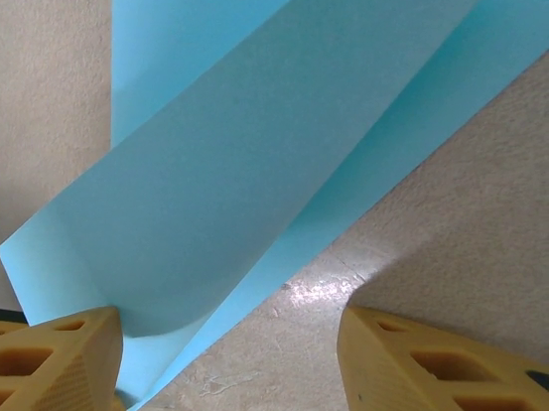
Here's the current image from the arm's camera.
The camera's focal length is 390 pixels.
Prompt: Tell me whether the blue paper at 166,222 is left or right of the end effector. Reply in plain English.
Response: I'm going with left.

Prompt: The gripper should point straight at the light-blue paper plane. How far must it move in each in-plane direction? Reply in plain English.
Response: Translate 0.9 cm to the right and 5.7 cm up.

